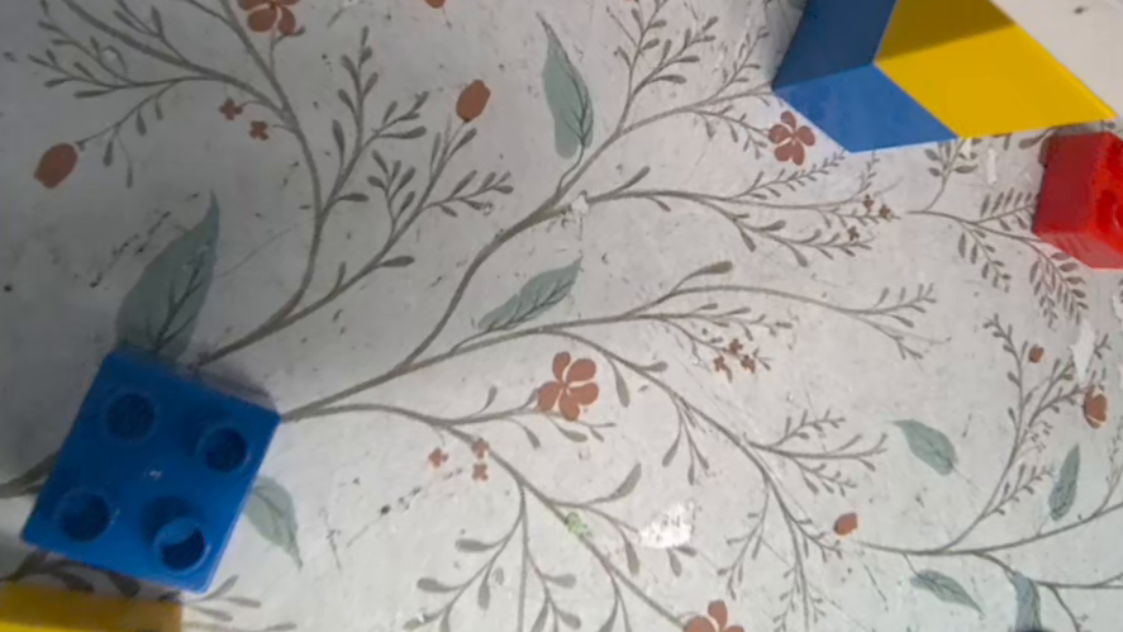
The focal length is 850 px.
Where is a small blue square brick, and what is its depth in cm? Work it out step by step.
Location: (142, 500)
Edges: (65, 439), (240, 514)
Apparent size = sqrt((240 - 65)^2 + (514 - 439)^2) = 190 px
True size: about 3.1 cm
Distance from the camera = focal length * true size / apparent size = 850 * 3.1 / 190 = 13.9 cm
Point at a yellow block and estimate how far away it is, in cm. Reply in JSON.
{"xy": [960, 57], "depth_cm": 17.7}
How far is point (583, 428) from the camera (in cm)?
20.3
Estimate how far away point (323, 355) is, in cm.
17.9
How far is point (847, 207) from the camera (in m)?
0.239
